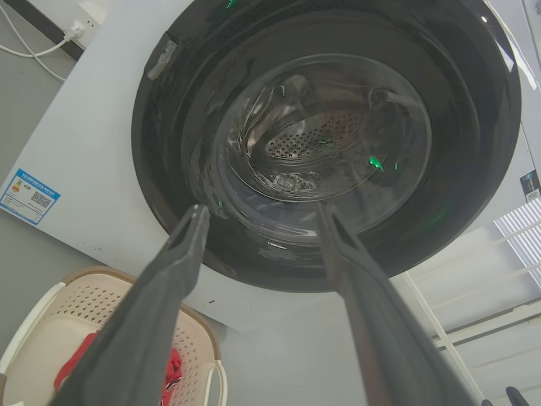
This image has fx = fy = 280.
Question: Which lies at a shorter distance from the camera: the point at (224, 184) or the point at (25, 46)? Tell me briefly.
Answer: The point at (224, 184) is nearer.

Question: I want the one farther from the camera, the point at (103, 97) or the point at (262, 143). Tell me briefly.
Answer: My answer is the point at (262, 143).

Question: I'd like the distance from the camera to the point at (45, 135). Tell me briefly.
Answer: 38 centimetres, roughly.

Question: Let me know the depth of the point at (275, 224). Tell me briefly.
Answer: It's roughly 50 centimetres from the lens.

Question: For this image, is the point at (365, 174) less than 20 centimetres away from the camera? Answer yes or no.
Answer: no

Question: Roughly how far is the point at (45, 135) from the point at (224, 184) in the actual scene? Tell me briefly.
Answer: About 26 centimetres apart.

